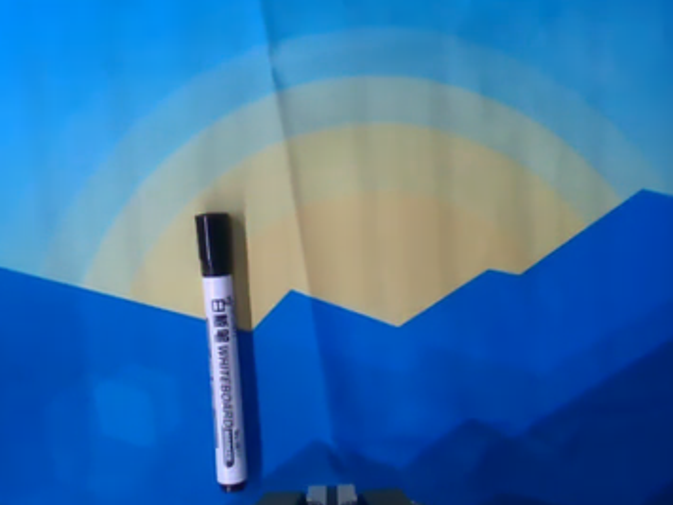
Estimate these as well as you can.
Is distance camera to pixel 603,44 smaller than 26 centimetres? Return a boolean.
false
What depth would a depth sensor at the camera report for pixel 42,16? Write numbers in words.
forty-two centimetres
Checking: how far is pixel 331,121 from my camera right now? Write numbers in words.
forty-three centimetres
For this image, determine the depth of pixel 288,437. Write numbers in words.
forty-five centimetres
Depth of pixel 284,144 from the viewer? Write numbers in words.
forty-three centimetres
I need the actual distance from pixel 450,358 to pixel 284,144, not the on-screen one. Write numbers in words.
fourteen centimetres
